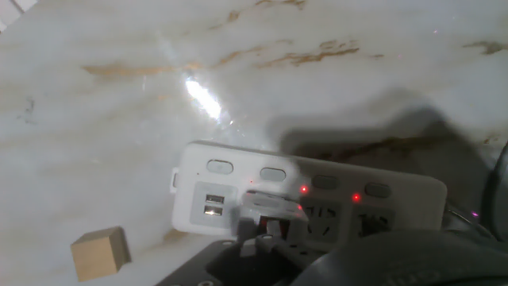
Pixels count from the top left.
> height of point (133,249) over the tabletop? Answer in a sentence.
Its height is 0.0 cm.
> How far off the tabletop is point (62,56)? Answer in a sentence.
It's 0.0 cm up.
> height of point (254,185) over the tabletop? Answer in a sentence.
It's 3.2 cm up.
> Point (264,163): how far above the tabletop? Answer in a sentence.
Its height is 3.2 cm.
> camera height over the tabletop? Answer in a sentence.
The camera is at 30.8 cm.
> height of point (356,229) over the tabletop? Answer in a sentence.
Its height is 3.2 cm.
